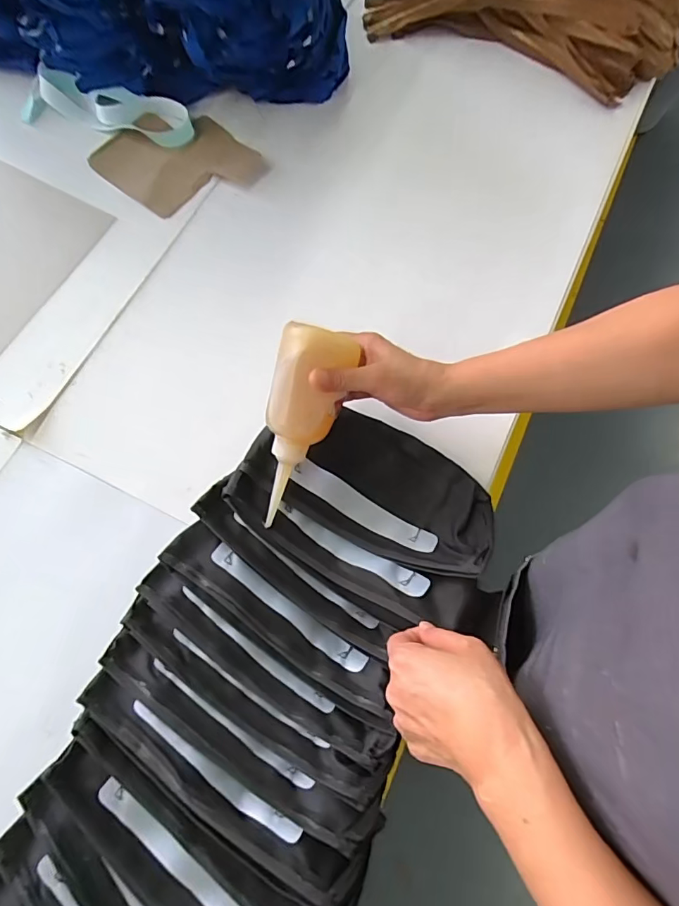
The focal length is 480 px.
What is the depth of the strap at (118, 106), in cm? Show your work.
Edges: (30, 93), (194, 137)
Real span ≈ 21.4 cm
Span in pixels = √((194 − 30)² + (137 − 93)²) = 170 px
Distance = focal length × real span / span in pixels = 480 × 21.4 / 170 = 60.4 cm
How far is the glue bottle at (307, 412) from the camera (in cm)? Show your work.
Edges: (314, 325), (269, 527)
Real span ≈ 18.3 cm
Span in pixels = √((314 − 269)² + (527 − 325)²) = 207 px
Distance = focal length × real span / span in pixels = 480 × 18.3 / 207 = 42.4 cm
